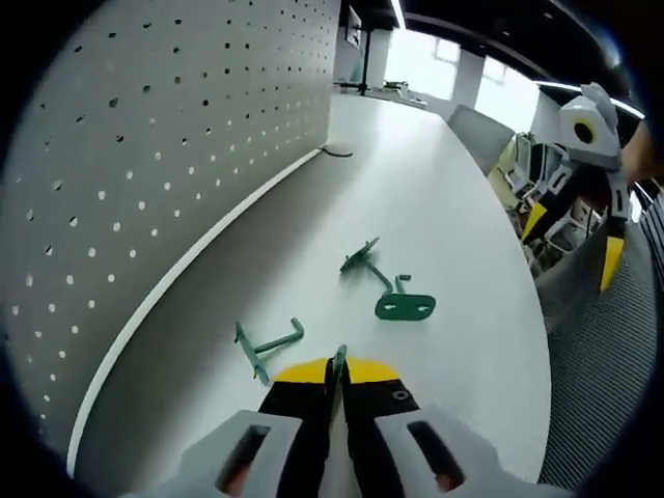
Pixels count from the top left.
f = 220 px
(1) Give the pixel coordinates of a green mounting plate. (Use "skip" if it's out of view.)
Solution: <405, 306>
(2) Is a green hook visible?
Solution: yep
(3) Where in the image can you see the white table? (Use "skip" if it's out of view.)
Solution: <436, 197>
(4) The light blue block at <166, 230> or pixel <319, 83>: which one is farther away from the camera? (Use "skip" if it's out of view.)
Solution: skip
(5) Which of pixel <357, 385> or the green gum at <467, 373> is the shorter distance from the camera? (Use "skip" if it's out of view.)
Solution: skip
